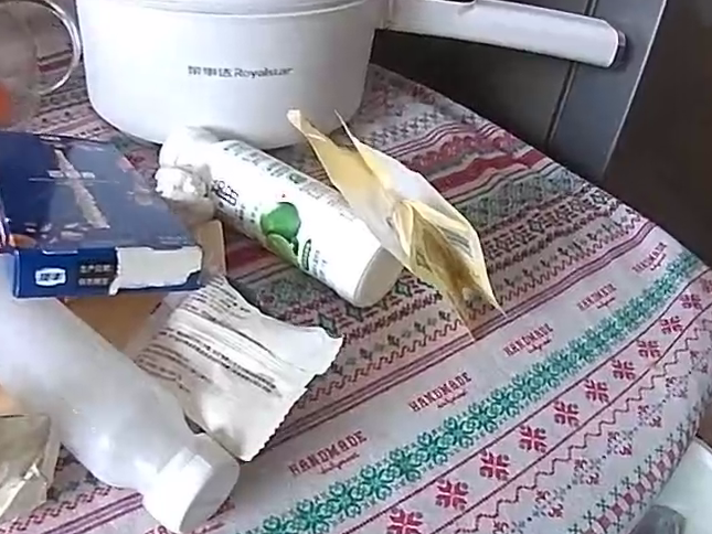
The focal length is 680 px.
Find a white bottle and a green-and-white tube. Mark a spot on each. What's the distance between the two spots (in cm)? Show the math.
White bottle: at (96, 402), depth ≈ 27.0 cm
Green-and-white tube: at (306, 214), depth ≈ 35.4 cm
Difference across the image ≈ 13.1 cm
Depth difference = 35.4 - 27.0 = 8.4 cm
Distance = √(difference across the image² + depth difference²) = √(13.1² + 8.4²) = 15.6 cm
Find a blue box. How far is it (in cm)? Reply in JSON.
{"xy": [96, 214], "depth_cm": 32.0}
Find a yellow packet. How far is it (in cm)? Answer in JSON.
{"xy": [405, 214], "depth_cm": 30.1}
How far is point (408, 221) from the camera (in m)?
0.30
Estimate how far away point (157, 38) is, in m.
0.38
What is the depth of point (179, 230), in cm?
32.9
